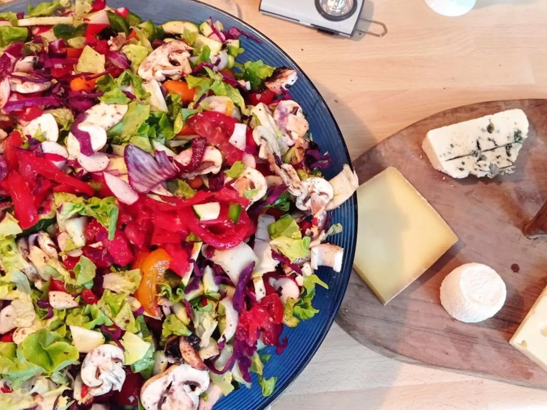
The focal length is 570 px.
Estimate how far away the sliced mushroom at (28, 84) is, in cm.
32.4
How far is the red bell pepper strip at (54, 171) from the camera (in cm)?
31.2
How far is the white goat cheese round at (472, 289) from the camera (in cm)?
43.8
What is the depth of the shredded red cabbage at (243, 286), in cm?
32.0
